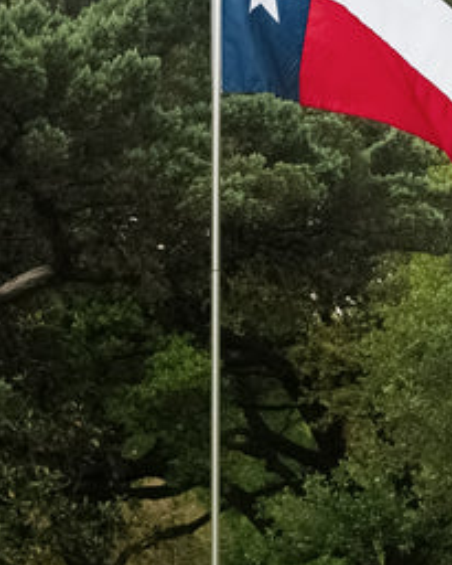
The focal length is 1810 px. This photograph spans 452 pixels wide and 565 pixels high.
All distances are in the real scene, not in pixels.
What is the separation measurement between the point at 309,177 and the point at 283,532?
997 centimetres

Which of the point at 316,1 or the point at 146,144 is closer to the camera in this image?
the point at 316,1

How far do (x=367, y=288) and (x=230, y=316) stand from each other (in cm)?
226

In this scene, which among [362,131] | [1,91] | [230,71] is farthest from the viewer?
[362,131]

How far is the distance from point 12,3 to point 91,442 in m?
8.18

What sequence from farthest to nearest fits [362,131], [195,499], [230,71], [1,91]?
[195,499]
[362,131]
[1,91]
[230,71]

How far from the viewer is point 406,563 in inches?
1274

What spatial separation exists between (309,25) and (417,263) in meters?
10.8

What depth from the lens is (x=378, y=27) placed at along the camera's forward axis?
54.6 feet

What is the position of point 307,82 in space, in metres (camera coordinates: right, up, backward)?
(0.74, 1.81, -16.40)

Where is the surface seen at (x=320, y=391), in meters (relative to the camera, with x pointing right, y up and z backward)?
(1.60, -1.84, -30.55)

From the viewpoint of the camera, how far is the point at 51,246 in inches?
1032

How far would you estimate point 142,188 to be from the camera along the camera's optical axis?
2442 centimetres

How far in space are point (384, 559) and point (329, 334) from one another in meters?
4.91

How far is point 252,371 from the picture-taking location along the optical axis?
32718 mm

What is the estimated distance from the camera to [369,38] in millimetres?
16620

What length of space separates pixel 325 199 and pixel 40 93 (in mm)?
4700

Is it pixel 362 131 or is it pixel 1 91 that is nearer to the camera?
pixel 1 91

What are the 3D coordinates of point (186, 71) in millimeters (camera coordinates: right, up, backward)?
(-561, 2991, -25778)

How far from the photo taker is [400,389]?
2760cm

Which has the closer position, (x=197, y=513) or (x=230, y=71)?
(x=230, y=71)

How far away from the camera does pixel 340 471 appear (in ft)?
97.8

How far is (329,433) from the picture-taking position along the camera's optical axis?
32.6m
